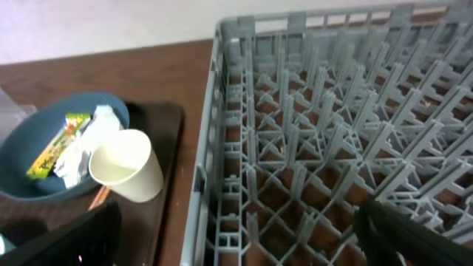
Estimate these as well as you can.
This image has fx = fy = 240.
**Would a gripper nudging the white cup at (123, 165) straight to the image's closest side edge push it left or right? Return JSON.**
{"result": "left"}

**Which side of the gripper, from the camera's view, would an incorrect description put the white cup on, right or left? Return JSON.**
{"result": "right"}

